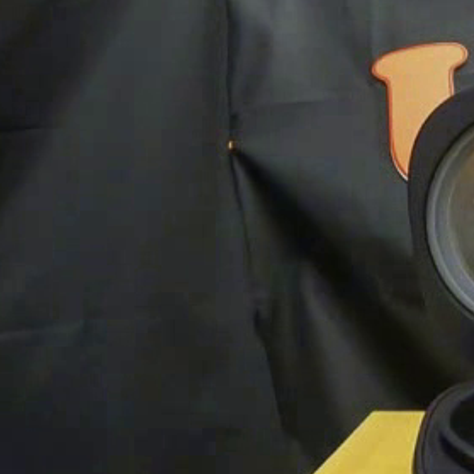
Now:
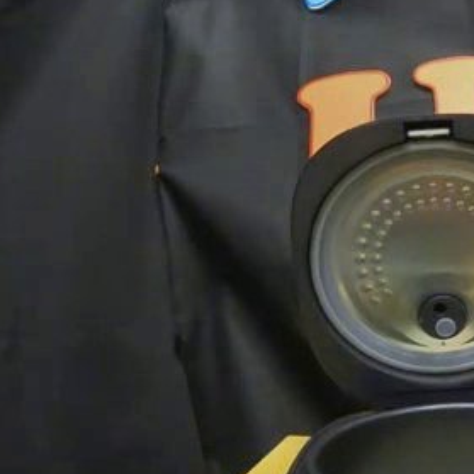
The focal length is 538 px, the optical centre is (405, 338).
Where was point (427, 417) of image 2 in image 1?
out of view
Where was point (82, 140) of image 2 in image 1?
[151, 118]
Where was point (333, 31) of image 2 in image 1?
[403, 6]
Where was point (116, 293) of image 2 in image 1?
[194, 271]
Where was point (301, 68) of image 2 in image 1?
[373, 43]
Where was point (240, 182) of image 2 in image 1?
[319, 157]
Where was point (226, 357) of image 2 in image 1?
[309, 335]
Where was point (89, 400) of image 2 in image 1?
[167, 380]
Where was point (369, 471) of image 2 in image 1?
out of view
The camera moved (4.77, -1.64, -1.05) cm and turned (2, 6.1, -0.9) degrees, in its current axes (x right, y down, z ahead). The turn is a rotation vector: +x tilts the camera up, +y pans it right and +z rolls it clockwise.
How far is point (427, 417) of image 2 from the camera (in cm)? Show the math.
Match in image 1: out of view, so can't triangulate
Depth by eye ≈ 40.9 cm
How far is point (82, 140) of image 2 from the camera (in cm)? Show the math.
Match in image 1: (151, 118)
Lens distortion: too large to triangulate
Depth by eye ≈ 69.1 cm
